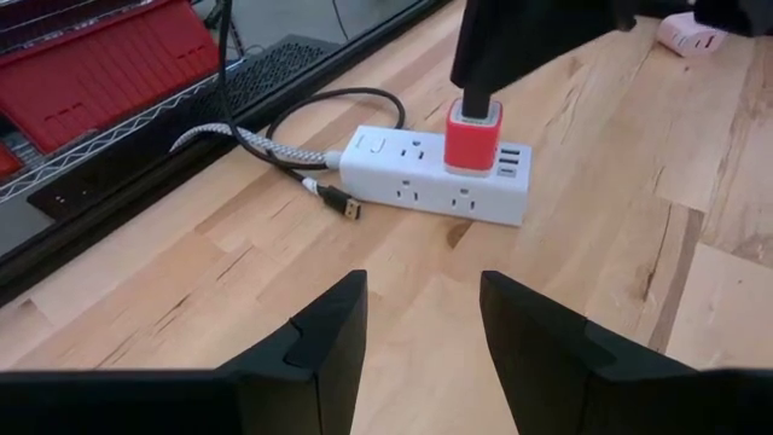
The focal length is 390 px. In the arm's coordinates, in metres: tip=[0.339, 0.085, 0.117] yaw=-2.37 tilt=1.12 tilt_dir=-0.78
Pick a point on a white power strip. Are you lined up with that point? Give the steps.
White power strip: pixel (425, 177)
Where the gripper would land, going straight down: (418, 426)
Error right in the image ≈ 0.011 m
Error up in the image ≈ 0.142 m
Image right, in the arm's axes = (cos(yaw), sin(yaw)) = (cos(-2.37), sin(-2.37)) = (-0.717, -0.697)
Image up, in the arm's axes = (-sin(yaw), cos(yaw)) = (0.697, -0.717)
Move = error right × image right + error up × image up = 0.011 × (-0.717, -0.697) + 0.142 × (0.697, -0.717) = (0.091, -0.109) m
Goal = tip + move = (0.339, 0.085) + (0.091, -0.109) = (0.430, -0.024) m
Distance to move = √(0.091² + (-0.109)²) = 0.142 m
Lined up (within 0.02 m)? 0.142 ≥ 0.02, so no
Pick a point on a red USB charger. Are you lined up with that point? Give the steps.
Red USB charger: pixel (474, 135)
Where the gripper would land, going straight down: (418, 426)
Error right in the image ≈ 0.038 m
Error up in the image ≈ 0.135 m
Image right, in the arm's axes = (cos(yaw), sin(yaw)) = (cos(-2.37), sin(-2.37)) = (-0.717, -0.697)
Image up, in the arm's axes = (-sin(yaw), cos(yaw)) = (0.697, -0.717)
Move = error right × image right + error up × image up = 0.038 × (-0.717, -0.697) + 0.135 × (0.697, -0.717) = (0.067, -0.123) m
Goal = tip + move = (0.339, 0.085) + (0.067, -0.123) = (0.406, -0.038) m
Distance to move = √(0.067² + (-0.123)²) = 0.140 m
Lined up (within 0.02 m)? 0.140 ≥ 0.02, so no
